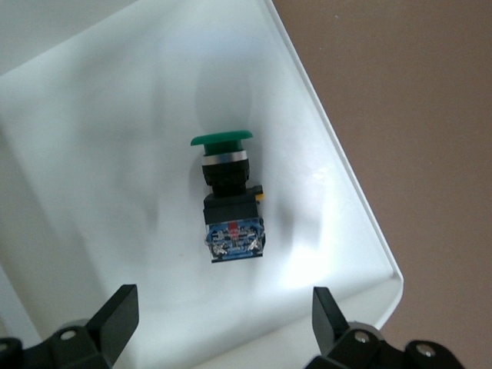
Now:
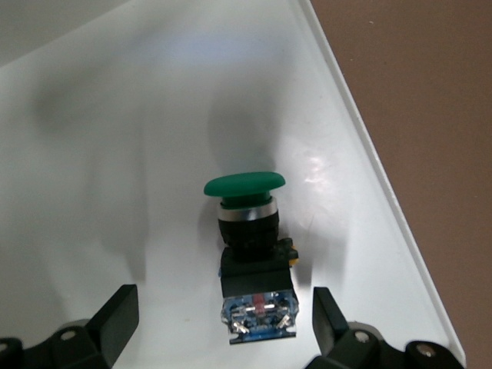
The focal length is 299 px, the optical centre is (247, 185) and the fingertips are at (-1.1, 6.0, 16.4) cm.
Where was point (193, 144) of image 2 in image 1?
[183, 112]
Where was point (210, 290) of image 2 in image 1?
[198, 230]
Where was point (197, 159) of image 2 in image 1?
[187, 124]
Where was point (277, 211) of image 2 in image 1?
[247, 159]
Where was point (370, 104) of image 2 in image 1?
[336, 83]
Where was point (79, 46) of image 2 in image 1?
[98, 37]
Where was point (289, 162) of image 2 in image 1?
[258, 126]
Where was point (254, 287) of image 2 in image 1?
[229, 216]
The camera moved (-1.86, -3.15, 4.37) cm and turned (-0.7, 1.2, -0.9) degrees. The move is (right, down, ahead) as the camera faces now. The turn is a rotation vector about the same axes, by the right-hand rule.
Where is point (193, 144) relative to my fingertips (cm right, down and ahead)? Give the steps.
Same point in image 1: (183, 112)
Lens distortion: small
Without the rotation = (183, 112) rotated by (0.7, -1.2, 0.9) degrees = (177, 107)
Disparity in y = 107 - 144 = -37 px
Pixels from centre = 107 - 185 = -78 px
Depth = (focal length × move down - pixels from centre × move ahead) / disparity = (299 × (-3.15) - (-78) × 4.37) / (-37) = (-941.85 - (-340.86)) / (-37) = -600.99 / (-37) = 16.2 cm
Right of the camera = (x - centre x) × depth / focal length = (193 - 247) × 16.2 / 299 = -2.9 cm
Down from the camera = (y - centre y) × depth / focal length = (144 - 185) × 16.2 / 299 = -2.2 cm
Offset = (right, down, depth) - fingertips = (-2.9, -2.2, 16.2) - (-1.1, 6.0, 16.4) = (-1.8, -8.2, -0.2) cm
Would closing now pinch that exact spot? no
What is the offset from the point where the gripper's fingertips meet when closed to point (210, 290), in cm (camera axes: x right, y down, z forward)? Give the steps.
Same point in image 1: (198, 230)
Lens distortion: small
Without the rotation = (198, 230) rotated by (0.7, -1.2, 0.9) degrees = (191, 226)
Disparity in y = 226 - 290 = -64 px
Pixels from centre = 226 - 185 = 41 px
Depth = (focal length × move down - pixels from centre × move ahead) / disparity = (299 × (-3.15) - 41 × 4.37) / (-64) = (-941.85 - 179.17) / (-64) = -1121.02 / (-64) = 17.5 cm
Right of the camera = (x - centre x) × depth / focal length = (210 - 247) × 17.5 / 299 = -2.2 cm
Down from the camera = (y - centre y) × depth / focal length = (290 - 185) × 17.5 / 299 = 6.1 cm
Offset = (right, down, depth) - fingertips = (-2.2, 6.1, 17.5) - (-1.1, 6.0, 16.4) = (-1.1, 0.1, 1.1) cm
Would closing now pinch that exact spot? maybe
